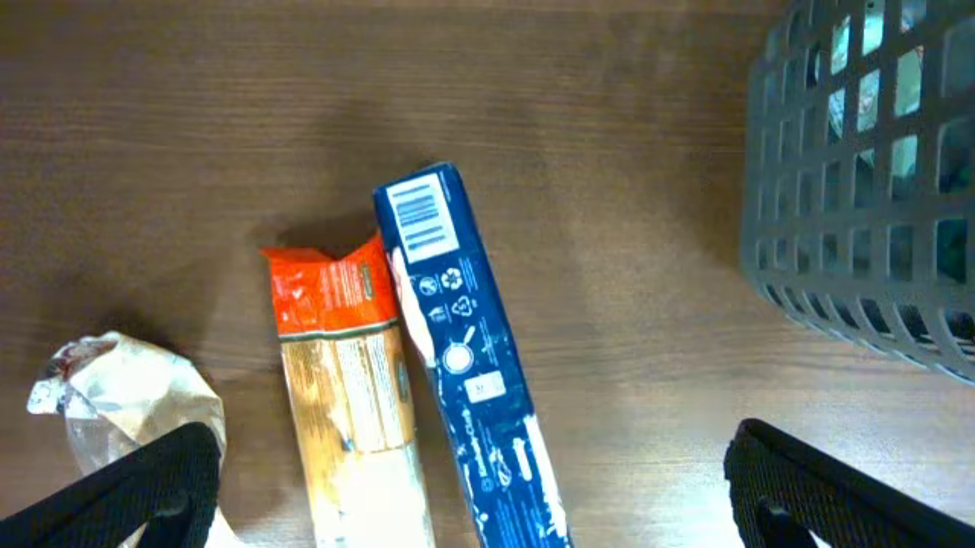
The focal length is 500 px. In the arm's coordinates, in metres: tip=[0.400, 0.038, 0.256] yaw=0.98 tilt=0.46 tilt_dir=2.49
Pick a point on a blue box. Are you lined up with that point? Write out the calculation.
Blue box: at (459, 328)
Spot straight below the gripper: (476, 335)
Offset right in the image ≈ -0.010 m
Offset up in the image ≈ 0.004 m
Image right, in the arm's axes = (cos(yaw), sin(yaw)) = (cos(0.98), sin(0.98)) = (0.557, 0.830)
Image up, in the arm's axes = (-sin(yaw), cos(yaw)) = (-0.830, 0.557)
Move = offset right × image right + offset up × image up = -0.010 × (0.557, 0.830) + 0.004 × (-0.830, 0.557) = (-0.009, -0.006) m
New position = tip + move = (0.400, 0.038) + (-0.009, -0.006) = (0.391, 0.032) m
Distance to move = √((-0.009)² + (-0.006)²) = 0.011 m
Lined up (within 0.02 m)? 0.011 < 0.02, so yes
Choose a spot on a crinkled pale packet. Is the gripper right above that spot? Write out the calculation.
Crinkled pale packet: at (127, 390)
Spot straight below the gripper: (476, 335)
Offset right in the image ≈ -0.223 m
Offset up in the image ≈ -0.041 m
Image right, in the arm's axes = (cos(yaw), sin(yaw)) = (cos(0.98), sin(0.98)) = (0.557, 0.830)
Image up, in the arm's axes = (-sin(yaw), cos(yaw)) = (-0.830, 0.557)
Move = offset right × image right + offset up × image up = -0.223 × (0.557, 0.830) + (-0.041) × (-0.830, 0.557) = (-0.090, -0.208) m
New position = tip + move = (0.400, 0.038) + (-0.090, -0.208) = (0.310, -0.170) m
Distance to move = √((-0.090)² + (-0.208)²) = 0.227 m
Lined up (within 0.02 m)? 0.227 ≥ 0.02, so no
